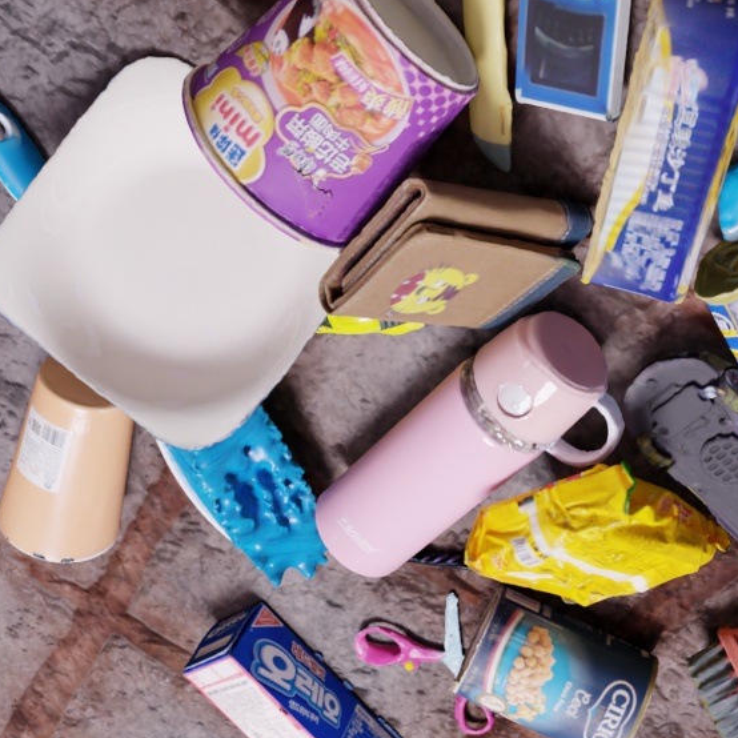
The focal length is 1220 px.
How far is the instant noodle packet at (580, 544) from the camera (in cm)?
67.3
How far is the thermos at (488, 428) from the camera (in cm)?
68.2
